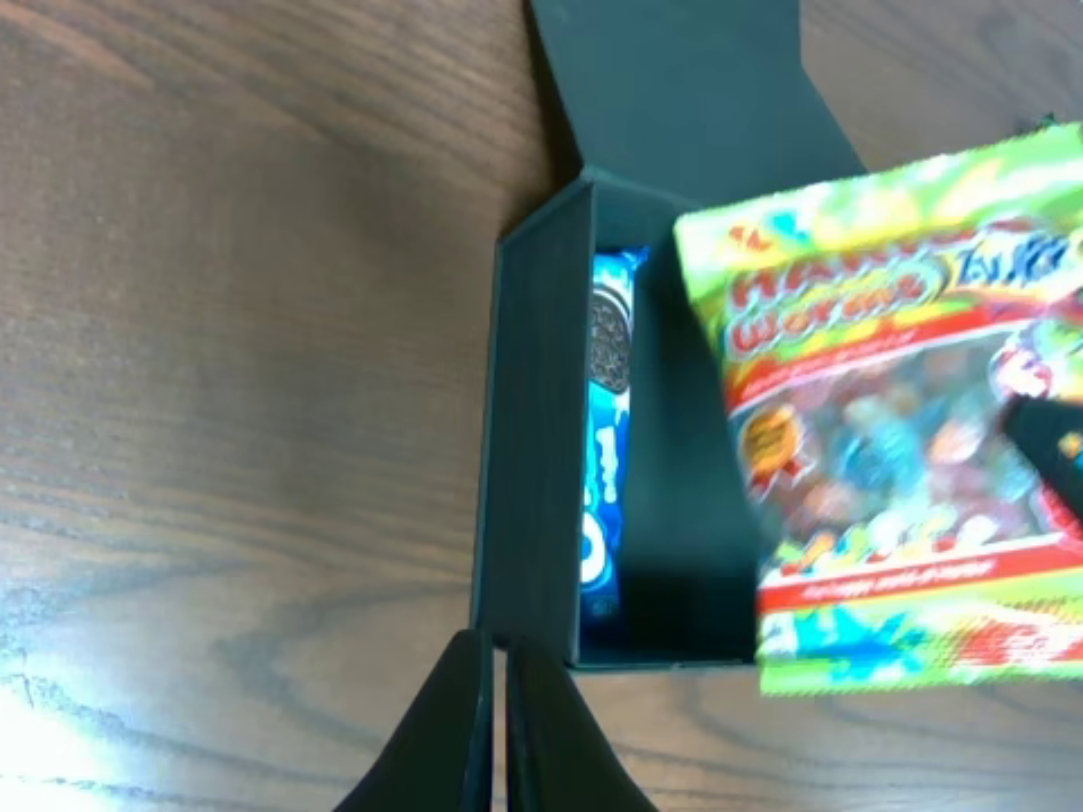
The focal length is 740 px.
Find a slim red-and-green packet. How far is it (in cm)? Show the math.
Position in the image: (919, 292)
Edge pixels: (896, 169), (995, 678)
Span in the image = √((995 - 896)² + (678 - 169)²) = 519 px
Real span ≈ 16.7 cm
Depth = focal length · real span / span in the image = 740 · 16.7 / 519 = 23.8 cm
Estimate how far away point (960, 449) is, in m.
0.22
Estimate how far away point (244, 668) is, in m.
0.28
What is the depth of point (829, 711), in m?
0.40
